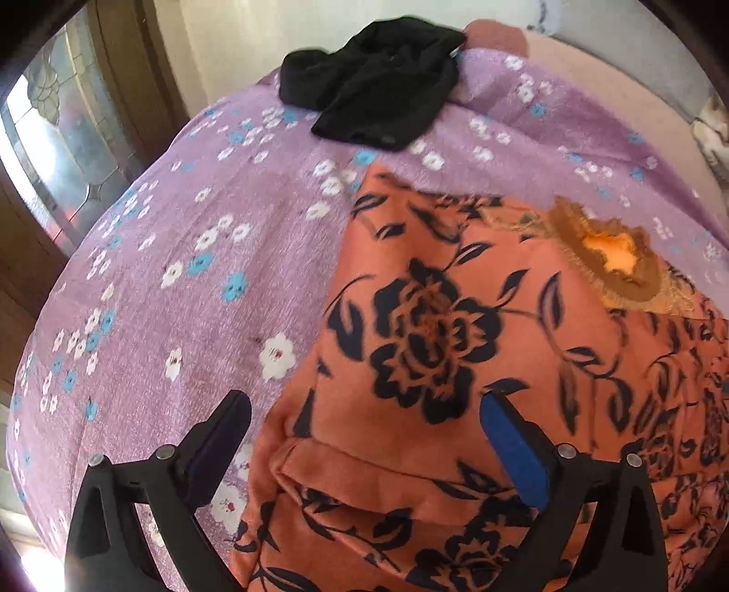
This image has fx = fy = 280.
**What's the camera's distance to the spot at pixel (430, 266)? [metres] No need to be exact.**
0.14

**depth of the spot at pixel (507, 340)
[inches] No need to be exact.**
5

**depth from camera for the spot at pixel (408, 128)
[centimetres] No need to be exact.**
27

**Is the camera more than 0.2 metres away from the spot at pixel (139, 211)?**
Yes

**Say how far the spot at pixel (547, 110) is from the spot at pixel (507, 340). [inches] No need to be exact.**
15

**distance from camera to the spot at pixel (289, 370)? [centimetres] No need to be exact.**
15

